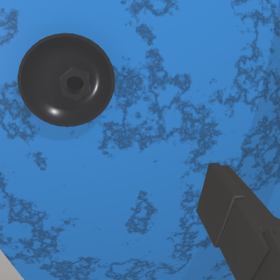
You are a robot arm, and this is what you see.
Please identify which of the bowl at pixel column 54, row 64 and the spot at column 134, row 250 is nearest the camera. bowl at pixel column 54, row 64
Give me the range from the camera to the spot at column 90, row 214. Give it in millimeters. 337
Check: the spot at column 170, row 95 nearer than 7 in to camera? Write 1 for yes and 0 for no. 0
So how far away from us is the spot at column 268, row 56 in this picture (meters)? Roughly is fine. 0.28
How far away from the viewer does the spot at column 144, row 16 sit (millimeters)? 248
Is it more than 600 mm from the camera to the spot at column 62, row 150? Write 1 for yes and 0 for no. 0
